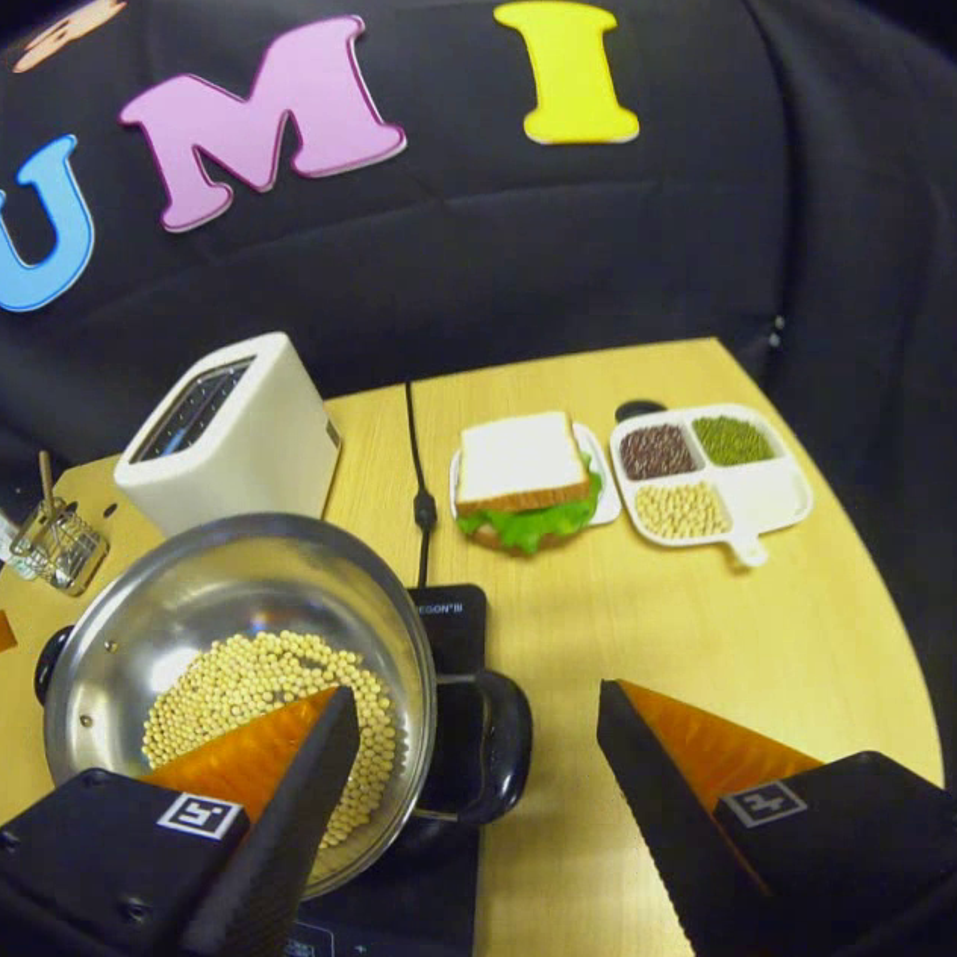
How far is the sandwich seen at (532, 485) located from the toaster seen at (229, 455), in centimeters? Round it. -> 22
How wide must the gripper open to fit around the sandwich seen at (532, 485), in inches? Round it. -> 4
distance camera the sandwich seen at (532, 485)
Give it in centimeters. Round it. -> 34
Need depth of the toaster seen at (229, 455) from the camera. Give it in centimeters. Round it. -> 32
